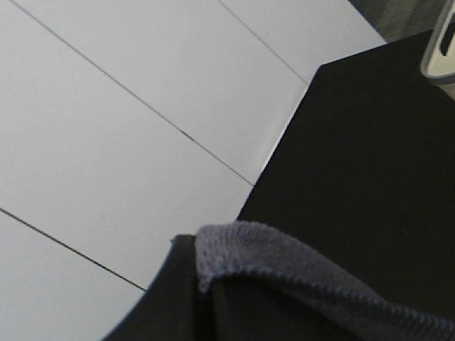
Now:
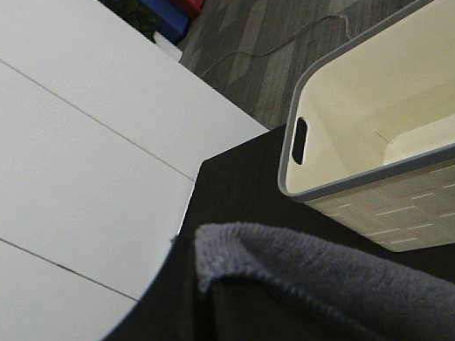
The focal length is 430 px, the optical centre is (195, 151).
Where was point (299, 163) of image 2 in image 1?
[444, 55]
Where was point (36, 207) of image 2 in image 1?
[169, 77]
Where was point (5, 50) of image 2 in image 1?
out of view
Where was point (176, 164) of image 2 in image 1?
[293, 64]
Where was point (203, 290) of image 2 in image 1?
on the gripper
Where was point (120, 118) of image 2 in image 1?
[249, 9]
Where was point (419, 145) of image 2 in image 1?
out of view
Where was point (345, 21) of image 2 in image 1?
out of view
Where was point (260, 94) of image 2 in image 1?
[382, 15]
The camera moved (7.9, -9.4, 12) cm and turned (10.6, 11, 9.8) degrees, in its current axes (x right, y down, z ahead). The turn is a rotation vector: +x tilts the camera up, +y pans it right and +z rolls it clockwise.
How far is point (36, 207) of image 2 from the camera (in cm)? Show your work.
Match in image 1: (169, 77)
Lens distortion: small
With the camera's turn undone = (169, 77) rotated by (-10.6, -11, -9.8) degrees = (79, 169)
Shift in x = 79 − 36 = 43 px
Pixels from centre = 79 − 195 = -116 px
Depth = (focal length × move right − pixels from centre × move ahead) / shift = (430 × 7.9 − (-116) × 12) / 43 = (3397 − (-1392)) / 43 = 4789 / 43 = 111.4 cm
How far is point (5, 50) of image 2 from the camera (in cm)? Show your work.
Match in image 1: out of view, so can't triangulate
Depth ≈ 126.3 cm
